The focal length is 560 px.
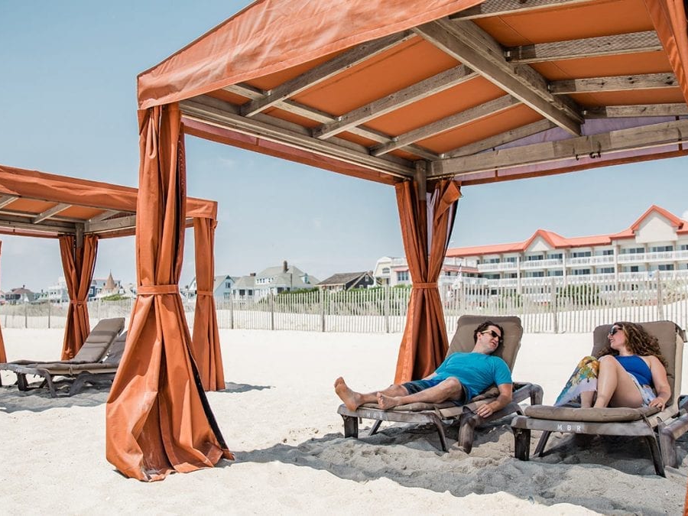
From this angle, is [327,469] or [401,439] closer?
[327,469]

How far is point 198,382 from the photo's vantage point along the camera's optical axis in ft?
13.0

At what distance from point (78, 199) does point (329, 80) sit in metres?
4.00

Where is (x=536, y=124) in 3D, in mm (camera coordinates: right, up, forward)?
(1892, 1310, 5531)

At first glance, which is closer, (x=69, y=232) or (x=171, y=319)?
(x=171, y=319)

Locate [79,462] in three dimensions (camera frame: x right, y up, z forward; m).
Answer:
(-1.93, -1.48, 4.04)

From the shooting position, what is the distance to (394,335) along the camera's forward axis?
1573cm

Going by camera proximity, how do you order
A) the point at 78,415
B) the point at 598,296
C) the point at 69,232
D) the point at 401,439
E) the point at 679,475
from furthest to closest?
1. the point at 598,296
2. the point at 69,232
3. the point at 78,415
4. the point at 401,439
5. the point at 679,475

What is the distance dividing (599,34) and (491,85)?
0.93 metres

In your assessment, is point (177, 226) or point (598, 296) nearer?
point (177, 226)

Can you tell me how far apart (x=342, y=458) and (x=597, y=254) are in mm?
41103

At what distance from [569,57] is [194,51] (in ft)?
8.33

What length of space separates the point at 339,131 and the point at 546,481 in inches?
125

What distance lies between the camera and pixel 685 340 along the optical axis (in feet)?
15.3

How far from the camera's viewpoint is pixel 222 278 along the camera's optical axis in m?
66.5

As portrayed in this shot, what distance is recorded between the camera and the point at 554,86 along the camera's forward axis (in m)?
4.56

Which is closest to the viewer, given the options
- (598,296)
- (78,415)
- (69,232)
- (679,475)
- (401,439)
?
(679,475)

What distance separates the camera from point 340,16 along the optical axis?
2.91 m

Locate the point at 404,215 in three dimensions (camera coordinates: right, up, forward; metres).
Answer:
(0.68, 0.48, 6.37)

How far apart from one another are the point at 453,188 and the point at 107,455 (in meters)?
4.35

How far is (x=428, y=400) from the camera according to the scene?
4.43 m

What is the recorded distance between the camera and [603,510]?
116 inches

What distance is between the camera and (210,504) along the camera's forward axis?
123 inches
